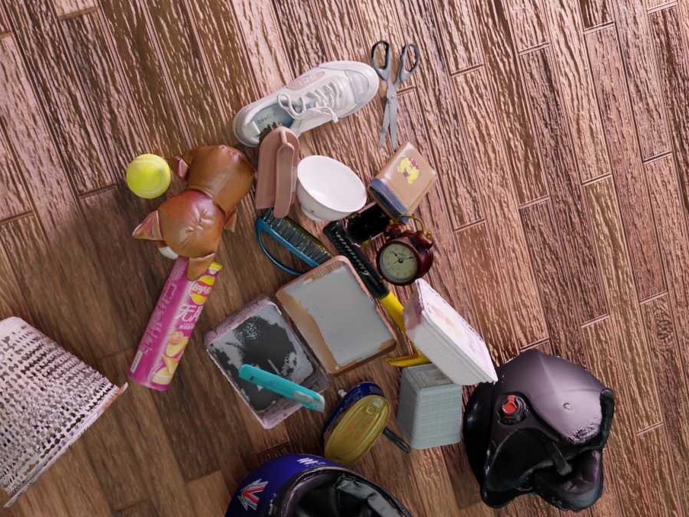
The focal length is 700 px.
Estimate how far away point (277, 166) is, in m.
0.989
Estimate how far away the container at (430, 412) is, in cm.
116.3
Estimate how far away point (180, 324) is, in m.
1.037
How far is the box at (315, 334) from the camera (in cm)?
110.2
